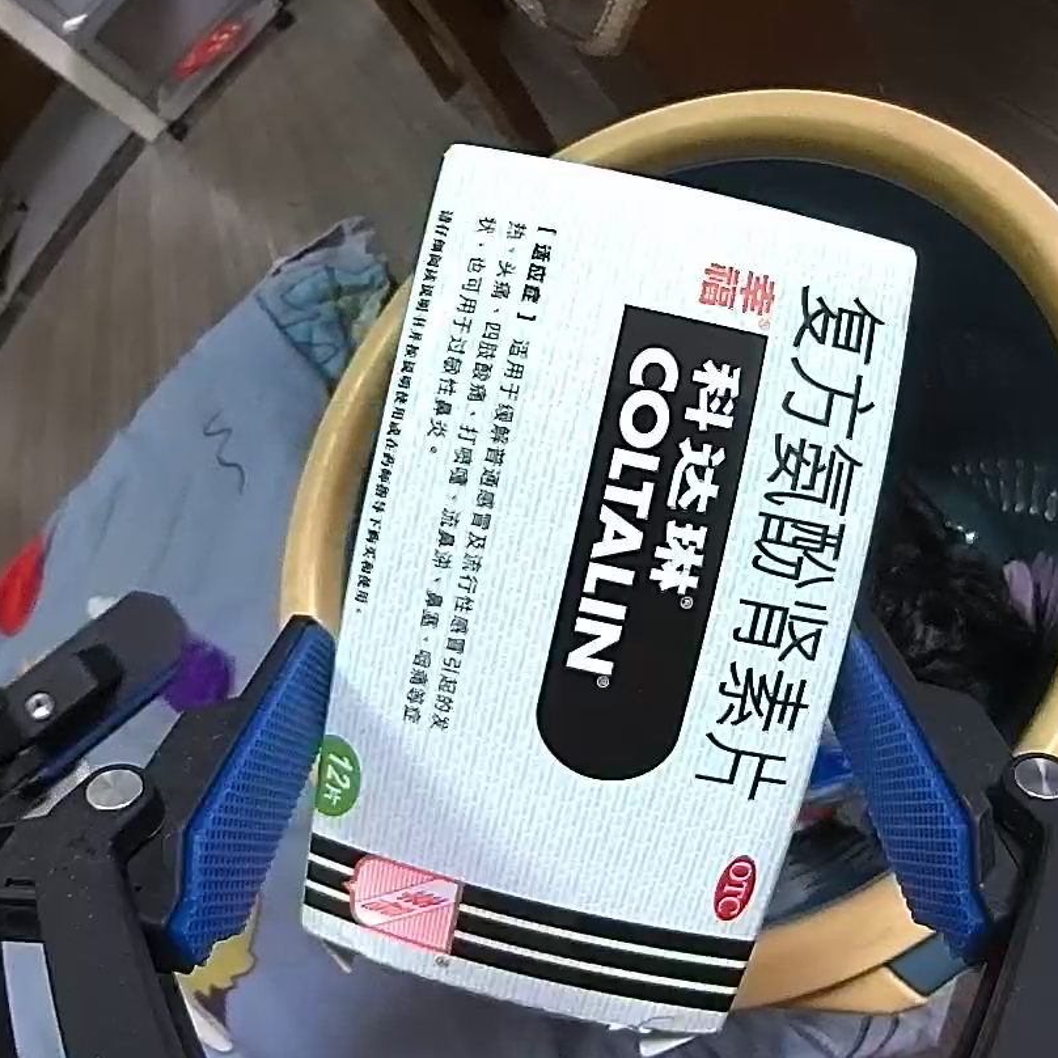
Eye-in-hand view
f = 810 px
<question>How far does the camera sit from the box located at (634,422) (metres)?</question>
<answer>Roughly 0.108 metres.</answer>
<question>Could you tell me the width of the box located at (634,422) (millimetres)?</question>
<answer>Probably around 70 millimetres.</answer>
